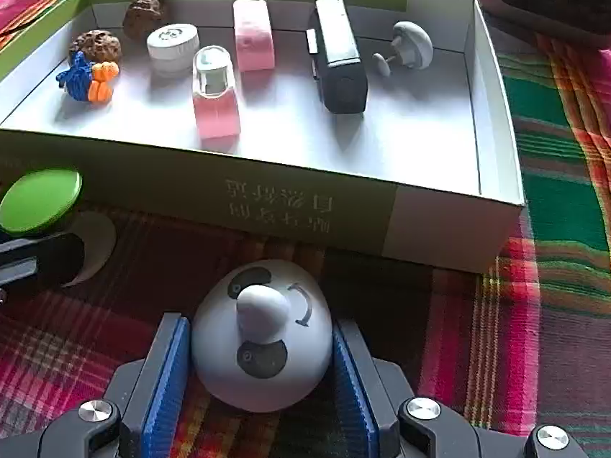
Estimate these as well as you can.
<question>Pushing the green disc rightward: does that bring it nearer the image centre?</question>
<answer>Yes</answer>
<question>If a tool sweeps the green disc rightward in the camera image, does the green disc get closer to the white round toy?</question>
<answer>Yes</answer>
